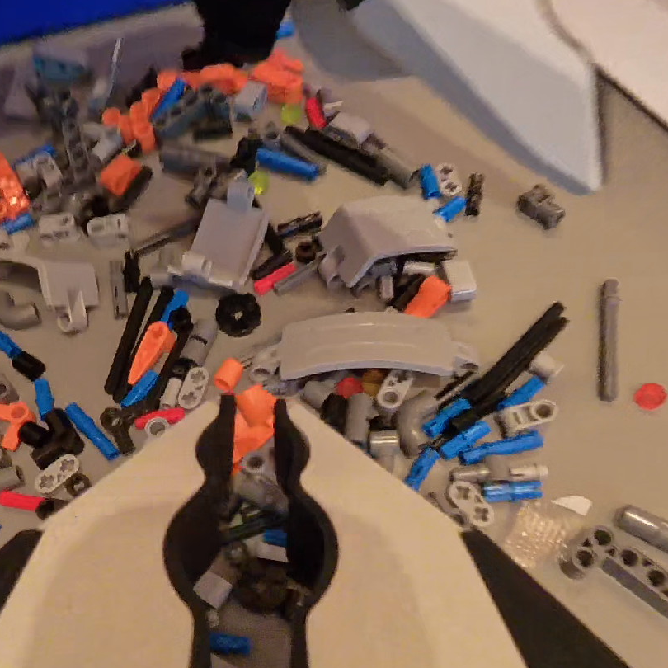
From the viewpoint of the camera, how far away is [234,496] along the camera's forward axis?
190 mm

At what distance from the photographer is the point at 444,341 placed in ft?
0.705

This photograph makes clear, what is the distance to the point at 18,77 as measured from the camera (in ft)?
0.978

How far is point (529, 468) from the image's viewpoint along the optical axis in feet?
0.642

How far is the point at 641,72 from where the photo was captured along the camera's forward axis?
0.966 feet

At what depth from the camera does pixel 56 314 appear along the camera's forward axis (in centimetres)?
23.2

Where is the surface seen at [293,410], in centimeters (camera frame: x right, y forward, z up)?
(-0.8, 12.4, -1.6)

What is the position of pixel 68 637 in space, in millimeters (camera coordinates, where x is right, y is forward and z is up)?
(-31, 68, -35)

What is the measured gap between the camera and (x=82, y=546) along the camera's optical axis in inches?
3.27

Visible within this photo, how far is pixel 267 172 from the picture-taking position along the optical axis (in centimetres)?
27.2

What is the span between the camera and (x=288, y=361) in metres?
0.207

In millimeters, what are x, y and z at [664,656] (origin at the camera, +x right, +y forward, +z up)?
(85, 170, -85)

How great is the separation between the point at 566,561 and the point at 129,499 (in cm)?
13.4

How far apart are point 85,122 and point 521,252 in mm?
176
